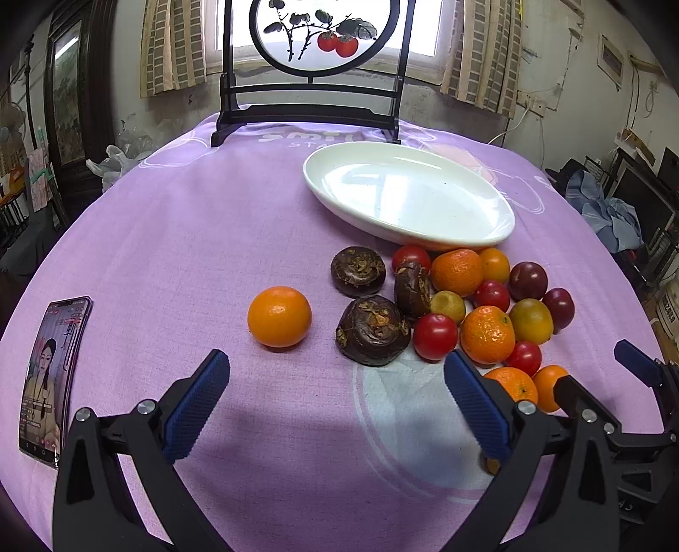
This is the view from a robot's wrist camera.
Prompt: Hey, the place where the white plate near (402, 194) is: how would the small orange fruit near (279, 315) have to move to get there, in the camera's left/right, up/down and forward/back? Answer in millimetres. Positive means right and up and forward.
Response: +113, +124, +157

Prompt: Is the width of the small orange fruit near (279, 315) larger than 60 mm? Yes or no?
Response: No

